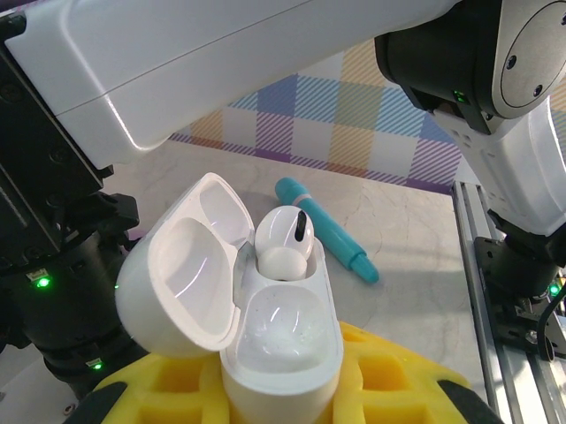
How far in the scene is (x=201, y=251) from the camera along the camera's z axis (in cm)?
6.9

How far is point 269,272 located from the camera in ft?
0.26

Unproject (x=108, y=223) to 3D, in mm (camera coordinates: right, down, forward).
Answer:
(-78, 5, 158)

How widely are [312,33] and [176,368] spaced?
131 mm

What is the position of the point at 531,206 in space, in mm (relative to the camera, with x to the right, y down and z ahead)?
(223, -6, 302)

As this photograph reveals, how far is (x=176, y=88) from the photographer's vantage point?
12.7 cm

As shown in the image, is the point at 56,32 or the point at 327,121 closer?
the point at 56,32

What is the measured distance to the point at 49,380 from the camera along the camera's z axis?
0.751 feet

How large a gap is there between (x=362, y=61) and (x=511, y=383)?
22.35 inches

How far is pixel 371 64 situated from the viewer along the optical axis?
25.96 inches

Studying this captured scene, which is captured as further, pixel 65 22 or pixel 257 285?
pixel 65 22

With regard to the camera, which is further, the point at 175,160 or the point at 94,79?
the point at 175,160

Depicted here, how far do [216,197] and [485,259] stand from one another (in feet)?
1.62

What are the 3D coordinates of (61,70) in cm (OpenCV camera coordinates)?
(-6.8, -4.5, 10.8)

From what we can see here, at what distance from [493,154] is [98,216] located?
26.1 centimetres

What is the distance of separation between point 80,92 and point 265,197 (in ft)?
1.62

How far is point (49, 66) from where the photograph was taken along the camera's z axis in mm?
107

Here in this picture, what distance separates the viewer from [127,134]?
0.12 meters

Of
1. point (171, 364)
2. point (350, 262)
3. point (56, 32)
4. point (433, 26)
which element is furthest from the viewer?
point (350, 262)

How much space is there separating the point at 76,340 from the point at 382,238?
0.44 meters

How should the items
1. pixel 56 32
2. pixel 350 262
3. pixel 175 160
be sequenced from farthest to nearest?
pixel 175 160
pixel 350 262
pixel 56 32

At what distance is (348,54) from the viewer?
665 millimetres

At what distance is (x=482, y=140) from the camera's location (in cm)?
24.0
